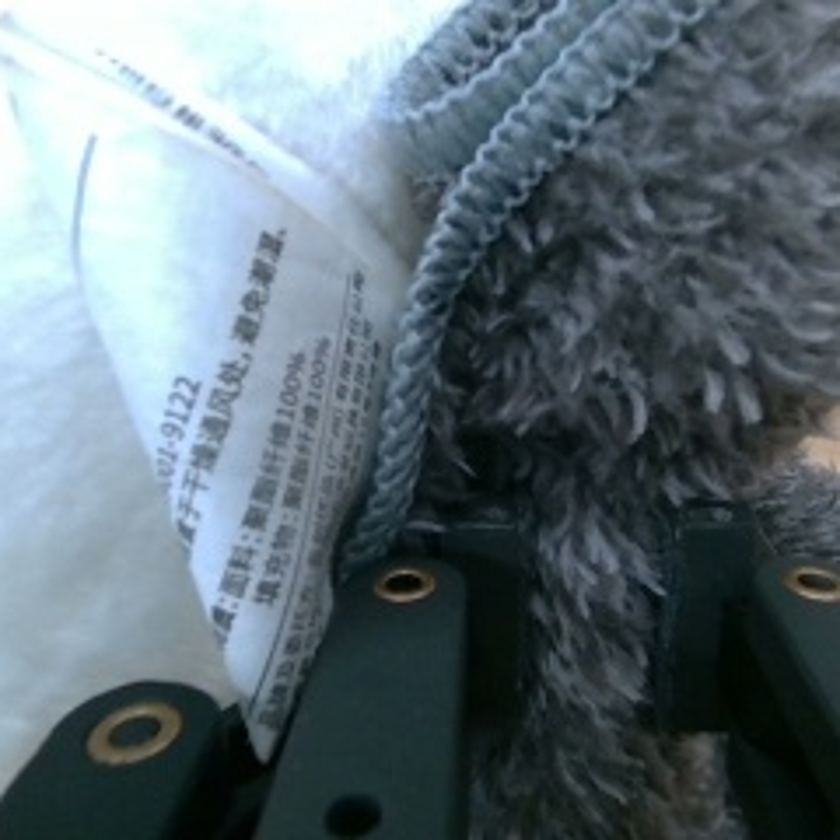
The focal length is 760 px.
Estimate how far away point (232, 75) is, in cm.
7.1
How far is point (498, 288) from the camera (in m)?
0.077
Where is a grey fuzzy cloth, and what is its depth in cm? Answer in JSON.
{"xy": [670, 313], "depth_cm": 7.7}
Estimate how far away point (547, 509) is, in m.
0.082
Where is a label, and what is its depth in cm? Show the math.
Location: (243, 274)
Opposite edges: (124, 391), (402, 286)
Size in the image = √((402 − 124)² + (391 − 286)²) = 297 px
Physical size ≈ 2.8 cm
Distance from the camera = focal length × physical size / size in the image = 760 × 2.8 / 297 = 7.2 cm
